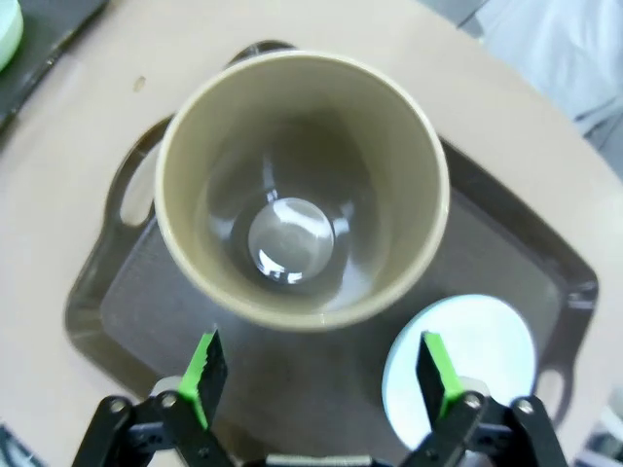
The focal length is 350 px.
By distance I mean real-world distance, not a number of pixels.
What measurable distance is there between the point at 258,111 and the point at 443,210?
0.250ft

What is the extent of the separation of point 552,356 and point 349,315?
287 mm

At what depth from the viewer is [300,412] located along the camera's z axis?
24.6 centimetres

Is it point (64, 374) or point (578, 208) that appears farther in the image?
point (578, 208)

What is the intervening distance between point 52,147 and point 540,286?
1.521 feet

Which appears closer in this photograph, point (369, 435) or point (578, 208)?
point (369, 435)

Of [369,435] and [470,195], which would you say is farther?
[470,195]

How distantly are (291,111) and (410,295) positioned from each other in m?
0.180

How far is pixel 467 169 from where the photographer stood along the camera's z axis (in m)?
0.259

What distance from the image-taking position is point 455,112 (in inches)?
11.40

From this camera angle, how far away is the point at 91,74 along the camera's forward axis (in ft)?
0.862

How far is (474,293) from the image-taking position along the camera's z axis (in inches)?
10.58

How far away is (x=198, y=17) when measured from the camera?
27.9 centimetres

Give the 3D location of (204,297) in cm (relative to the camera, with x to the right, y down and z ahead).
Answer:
(-7.9, 4.2, 24.8)

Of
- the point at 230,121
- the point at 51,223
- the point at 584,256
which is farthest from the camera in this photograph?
the point at 584,256

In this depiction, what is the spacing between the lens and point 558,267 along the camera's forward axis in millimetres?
275

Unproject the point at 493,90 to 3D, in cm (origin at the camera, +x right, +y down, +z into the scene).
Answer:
(17.8, -14.7, 29.8)

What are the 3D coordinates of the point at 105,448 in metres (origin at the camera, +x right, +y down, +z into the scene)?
(-0.053, 0.053, 0.069)

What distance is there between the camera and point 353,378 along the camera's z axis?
0.252 metres

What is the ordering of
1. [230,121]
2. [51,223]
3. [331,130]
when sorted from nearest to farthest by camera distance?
[230,121] < [331,130] < [51,223]

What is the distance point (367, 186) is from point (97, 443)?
14.7cm

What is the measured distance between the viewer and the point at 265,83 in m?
0.112

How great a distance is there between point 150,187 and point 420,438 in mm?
267
